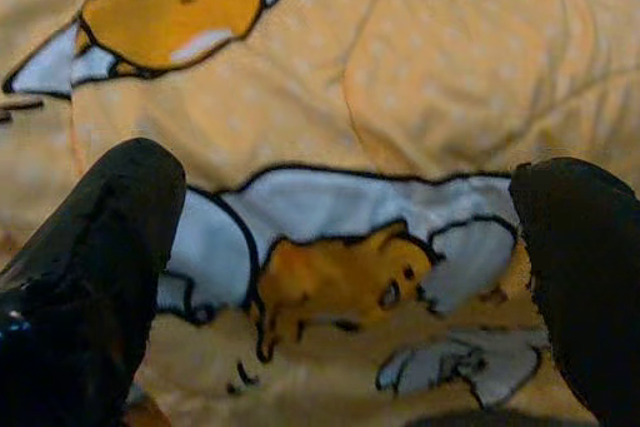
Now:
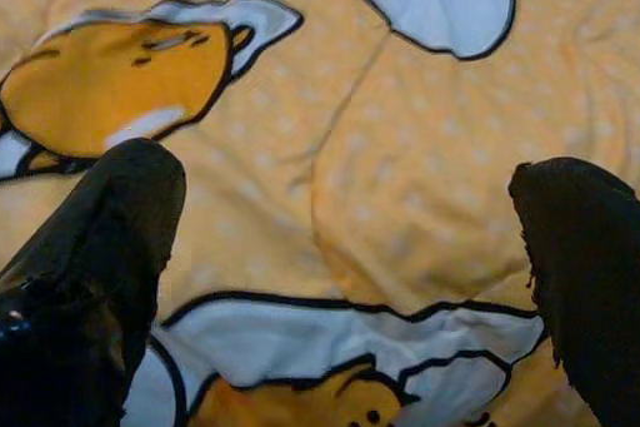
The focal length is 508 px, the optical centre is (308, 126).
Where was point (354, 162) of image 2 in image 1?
[377, 62]
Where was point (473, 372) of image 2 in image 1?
[487, 234]
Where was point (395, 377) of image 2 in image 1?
[424, 238]
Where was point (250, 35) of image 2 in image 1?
out of view
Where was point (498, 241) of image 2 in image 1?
[499, 114]
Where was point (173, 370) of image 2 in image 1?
[246, 231]
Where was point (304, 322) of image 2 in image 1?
[349, 187]
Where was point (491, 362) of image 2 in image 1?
[501, 226]
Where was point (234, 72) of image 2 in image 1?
[267, 1]
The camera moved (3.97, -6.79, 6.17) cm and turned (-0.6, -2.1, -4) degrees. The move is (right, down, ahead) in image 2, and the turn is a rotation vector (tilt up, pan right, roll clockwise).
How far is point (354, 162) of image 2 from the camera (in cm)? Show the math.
In image 1: (377, 62)
Lens distortion: small
With the camera's turn undone = (377, 62) rotated by (0.6, 2.1, 4) degrees = (401, 62)
Shift in y = 62 - 162 = -100 px
Pixels from centre = 62 - 126 = -64 px
Depth = (focal length * move down - pixels from centre * move ahead) / shift = (508 * (-6.79) - (-64) * 6.17) / (-100) = (-3449.32 - (-394.88)) / (-100) = -3054.44 / (-100) = 30.5 cm
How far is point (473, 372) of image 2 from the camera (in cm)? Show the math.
In image 1: (487, 234)
Lens distortion: small
With the camera's turn undone = (487, 234) rotated by (0.6, 2.1, 4) degrees = (500, 243)
Shift in y = 243 - 372 = -129 px
Pixels from centre = 243 - 126 = 117 px
Depth = (focal length * move down - pixels from centre * move ahead) / shift = (508 * (-6.79) - 117 * 6.17) / (-129) = (-3449.32 - 721.89) / (-129) = -4171.21 / (-129) = 32.3 cm
